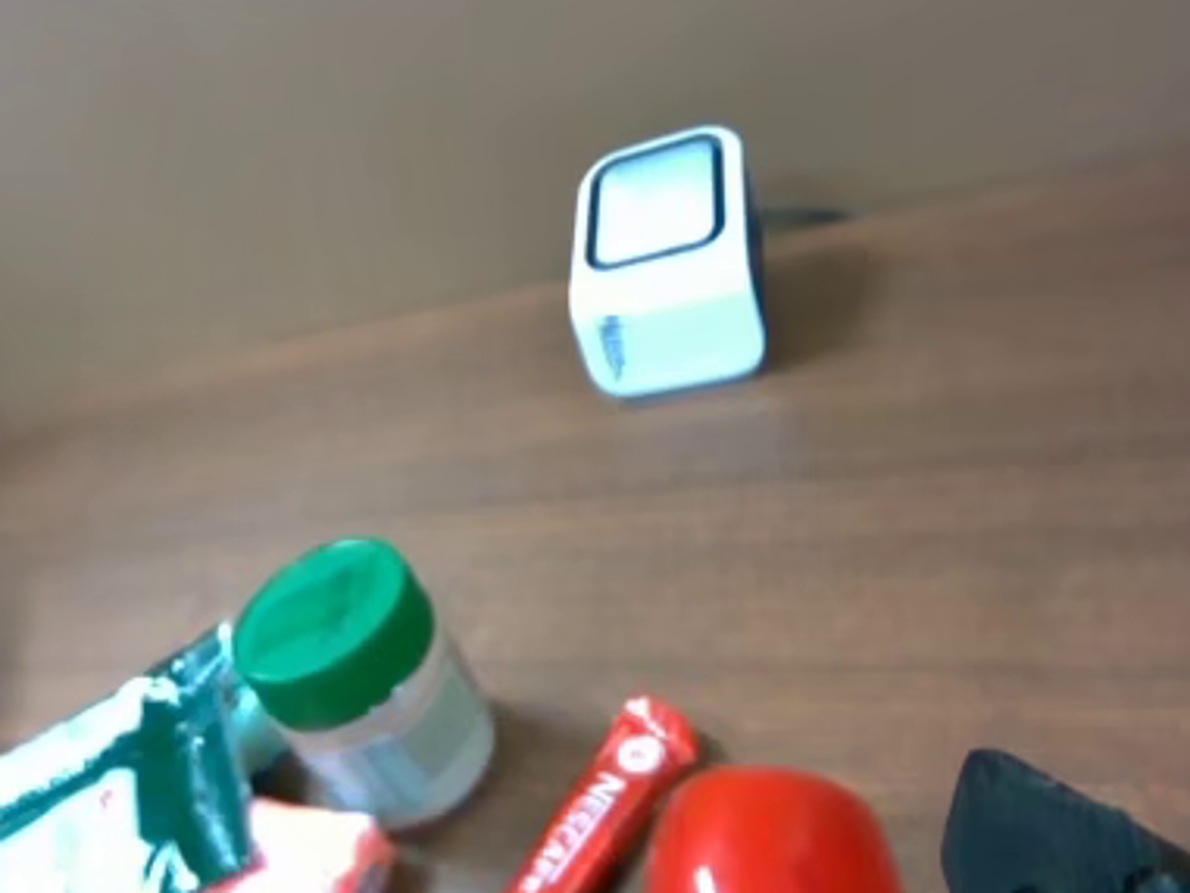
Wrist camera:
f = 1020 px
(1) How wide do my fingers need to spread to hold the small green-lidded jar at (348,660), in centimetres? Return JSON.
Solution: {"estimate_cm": 6.0}
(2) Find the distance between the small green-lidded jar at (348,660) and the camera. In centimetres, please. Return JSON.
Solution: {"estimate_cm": 31.1}
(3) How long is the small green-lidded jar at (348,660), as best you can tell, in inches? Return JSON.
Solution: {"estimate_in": 3.9}
